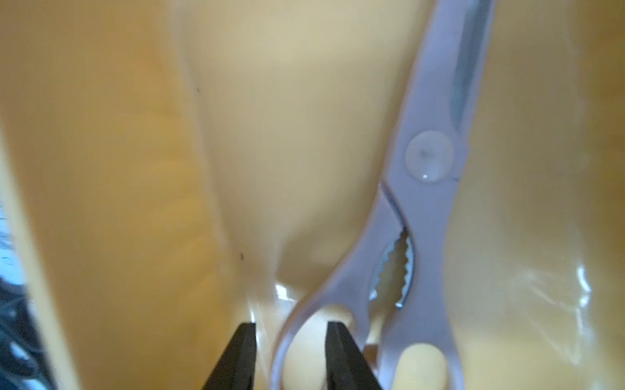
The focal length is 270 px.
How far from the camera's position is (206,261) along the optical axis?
0.108 metres

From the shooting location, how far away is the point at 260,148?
0.111 metres

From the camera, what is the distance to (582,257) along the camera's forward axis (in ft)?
0.341

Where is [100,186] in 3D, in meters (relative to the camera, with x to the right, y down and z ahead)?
(-0.057, -0.002, 0.068)

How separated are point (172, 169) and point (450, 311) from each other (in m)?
0.118

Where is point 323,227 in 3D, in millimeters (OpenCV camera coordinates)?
(4, 12, 114)

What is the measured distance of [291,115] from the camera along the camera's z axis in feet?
0.352

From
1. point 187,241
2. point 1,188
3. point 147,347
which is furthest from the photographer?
point 187,241

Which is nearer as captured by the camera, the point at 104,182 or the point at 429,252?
the point at 104,182

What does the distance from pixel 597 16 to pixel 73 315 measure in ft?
0.527

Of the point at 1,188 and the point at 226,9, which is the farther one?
the point at 226,9

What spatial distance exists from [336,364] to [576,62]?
0.115m

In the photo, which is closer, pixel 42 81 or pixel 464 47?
pixel 42 81

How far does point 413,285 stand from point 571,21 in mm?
94

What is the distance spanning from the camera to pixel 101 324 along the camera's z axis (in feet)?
0.207

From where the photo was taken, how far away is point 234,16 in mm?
102

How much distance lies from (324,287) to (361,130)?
0.196 ft

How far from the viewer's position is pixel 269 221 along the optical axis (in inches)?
4.53

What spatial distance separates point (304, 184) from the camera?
0.112 metres

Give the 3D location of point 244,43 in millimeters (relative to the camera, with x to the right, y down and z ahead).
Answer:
(-27, -56, 104)

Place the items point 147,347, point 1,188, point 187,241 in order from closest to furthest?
point 1,188 → point 147,347 → point 187,241

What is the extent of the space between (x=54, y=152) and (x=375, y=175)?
98mm

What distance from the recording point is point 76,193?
6.1 centimetres
